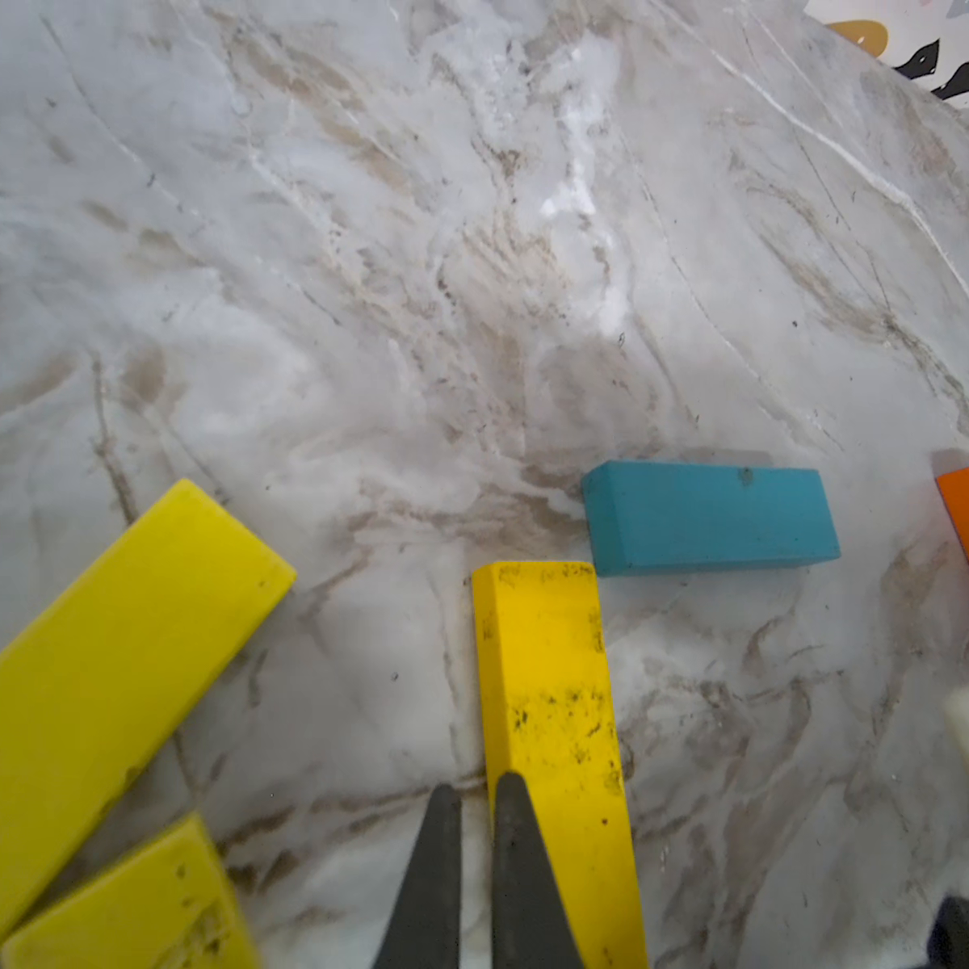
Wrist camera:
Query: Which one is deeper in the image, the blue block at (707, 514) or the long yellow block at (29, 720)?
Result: the blue block
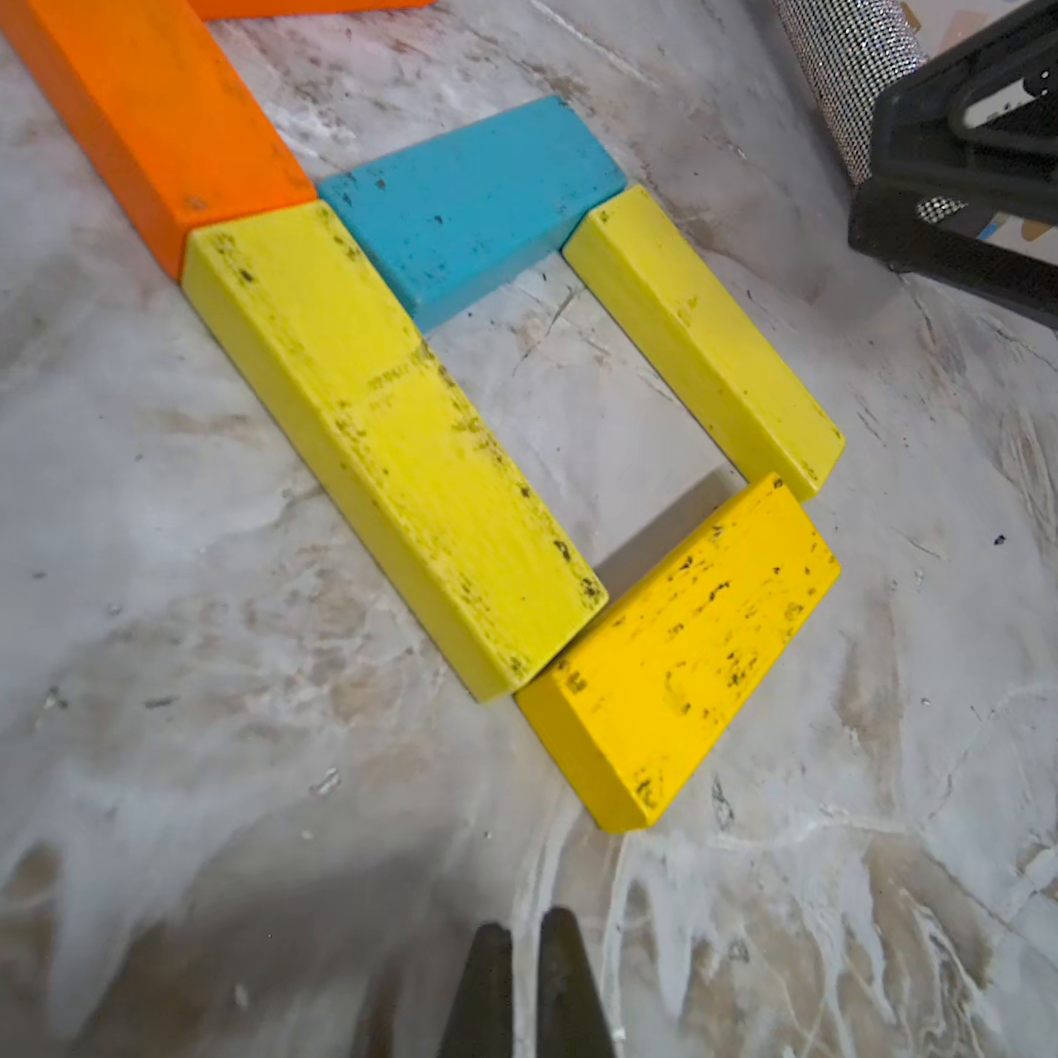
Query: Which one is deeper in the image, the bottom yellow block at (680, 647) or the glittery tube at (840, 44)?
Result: the glittery tube
